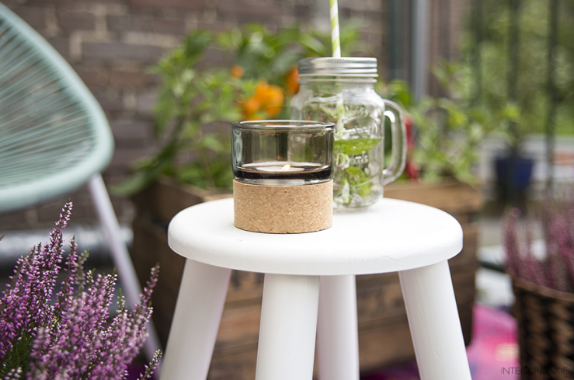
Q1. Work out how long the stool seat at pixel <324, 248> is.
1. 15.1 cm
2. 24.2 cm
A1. 2

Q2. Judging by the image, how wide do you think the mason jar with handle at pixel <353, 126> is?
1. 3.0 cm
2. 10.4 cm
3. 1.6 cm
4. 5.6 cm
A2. 2

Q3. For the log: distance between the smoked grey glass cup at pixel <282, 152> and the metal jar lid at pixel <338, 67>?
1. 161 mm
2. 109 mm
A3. 2

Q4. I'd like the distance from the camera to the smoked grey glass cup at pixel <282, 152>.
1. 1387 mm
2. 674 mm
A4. 2

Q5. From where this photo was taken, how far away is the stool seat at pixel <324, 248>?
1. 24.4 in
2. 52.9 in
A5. 1

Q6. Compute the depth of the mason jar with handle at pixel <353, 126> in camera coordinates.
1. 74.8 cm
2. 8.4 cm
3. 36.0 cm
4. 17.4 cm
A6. 1

